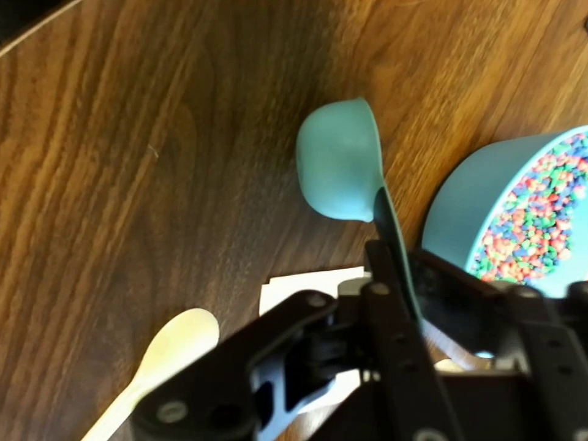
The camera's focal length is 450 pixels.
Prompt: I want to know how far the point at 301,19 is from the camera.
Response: That's 21.5 centimeters.

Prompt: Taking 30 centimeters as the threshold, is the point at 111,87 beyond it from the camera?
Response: No.

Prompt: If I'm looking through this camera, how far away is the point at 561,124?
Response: It's about 36.5 centimeters away.

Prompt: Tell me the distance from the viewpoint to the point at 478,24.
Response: Its depth is about 27.3 centimeters.

